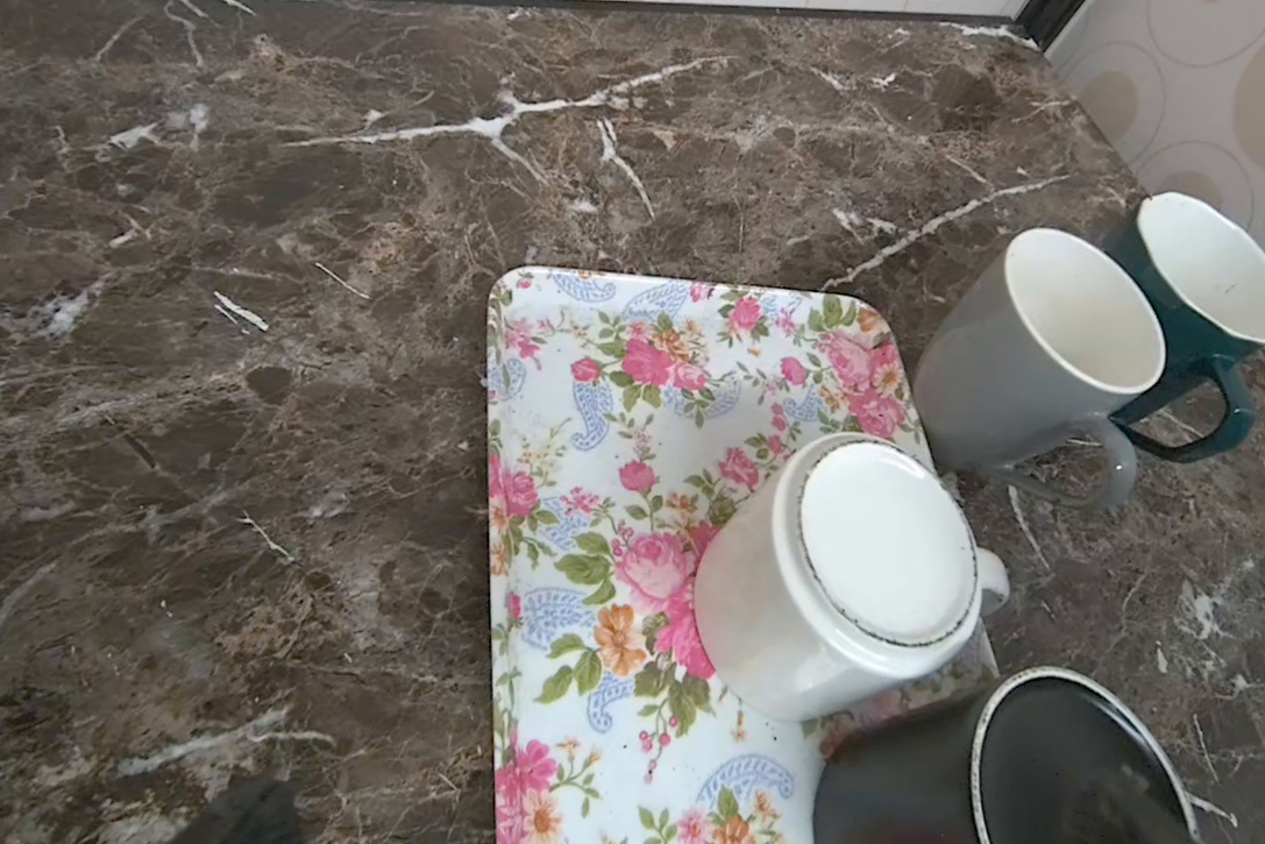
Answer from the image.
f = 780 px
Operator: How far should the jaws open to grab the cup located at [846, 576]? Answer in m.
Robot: Approximately 0.106 m.
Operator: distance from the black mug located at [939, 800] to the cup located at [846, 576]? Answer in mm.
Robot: Best guess: 66 mm.
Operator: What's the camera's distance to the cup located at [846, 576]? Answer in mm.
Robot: That's 256 mm.
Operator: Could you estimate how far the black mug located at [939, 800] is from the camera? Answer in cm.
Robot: Its depth is about 23.5 cm.
